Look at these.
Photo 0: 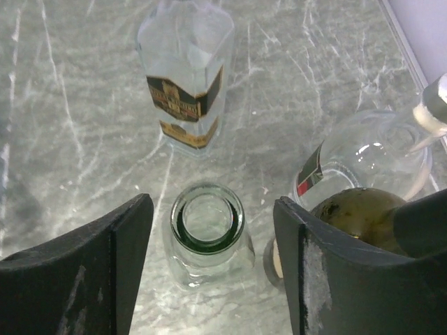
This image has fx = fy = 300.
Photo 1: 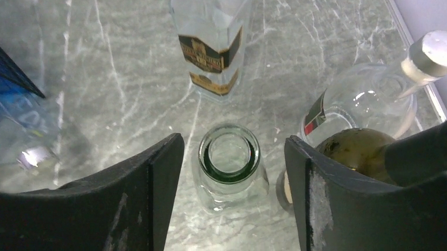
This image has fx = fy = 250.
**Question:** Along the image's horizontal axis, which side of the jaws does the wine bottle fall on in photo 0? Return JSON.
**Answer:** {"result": "right"}

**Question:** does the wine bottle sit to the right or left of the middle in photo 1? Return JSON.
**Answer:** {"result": "right"}

